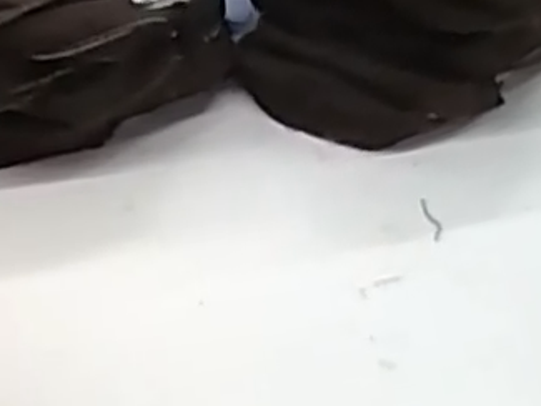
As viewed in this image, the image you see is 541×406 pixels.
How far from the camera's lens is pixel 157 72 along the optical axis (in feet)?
1.509

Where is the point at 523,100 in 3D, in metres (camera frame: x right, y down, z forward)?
(0.139, -0.056, 0.527)

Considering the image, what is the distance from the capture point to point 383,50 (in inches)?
19.76

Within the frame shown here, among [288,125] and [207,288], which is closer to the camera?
[207,288]

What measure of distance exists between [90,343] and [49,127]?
0.349 feet

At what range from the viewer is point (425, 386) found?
0.374 meters

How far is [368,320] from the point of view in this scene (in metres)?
0.395

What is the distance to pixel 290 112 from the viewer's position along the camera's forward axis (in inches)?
19.40

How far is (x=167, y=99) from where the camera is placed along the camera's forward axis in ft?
1.612

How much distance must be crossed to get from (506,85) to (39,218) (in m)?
0.272

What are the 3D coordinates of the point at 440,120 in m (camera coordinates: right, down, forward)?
(0.086, -0.042, 0.486)

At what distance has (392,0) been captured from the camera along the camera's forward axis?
0.487 metres

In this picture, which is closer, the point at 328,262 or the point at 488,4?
the point at 328,262

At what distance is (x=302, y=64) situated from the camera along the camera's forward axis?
1.626 ft

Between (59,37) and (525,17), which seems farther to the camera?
(525,17)

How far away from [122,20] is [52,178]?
3.21 inches

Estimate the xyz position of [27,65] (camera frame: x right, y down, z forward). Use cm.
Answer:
(-10.7, -6.1, 41.6)

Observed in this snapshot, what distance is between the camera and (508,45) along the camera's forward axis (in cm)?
50.1

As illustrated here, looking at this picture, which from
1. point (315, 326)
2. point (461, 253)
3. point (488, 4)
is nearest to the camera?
point (315, 326)

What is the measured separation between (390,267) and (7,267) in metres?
0.166

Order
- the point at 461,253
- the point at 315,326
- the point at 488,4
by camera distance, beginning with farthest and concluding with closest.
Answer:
1. the point at 488,4
2. the point at 461,253
3. the point at 315,326

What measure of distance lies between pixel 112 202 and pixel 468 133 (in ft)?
0.620
